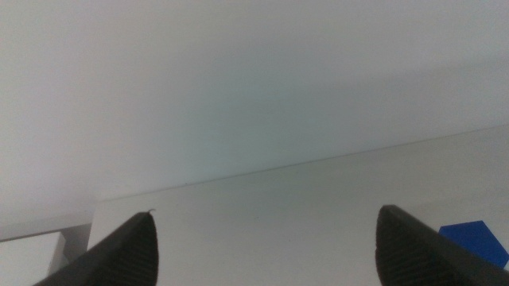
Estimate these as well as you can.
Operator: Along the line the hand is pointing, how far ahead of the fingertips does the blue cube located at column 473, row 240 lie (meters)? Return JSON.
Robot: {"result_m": 0.242}
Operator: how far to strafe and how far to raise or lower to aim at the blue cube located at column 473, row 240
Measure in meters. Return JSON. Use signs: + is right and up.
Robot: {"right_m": 0.244, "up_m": -0.177}
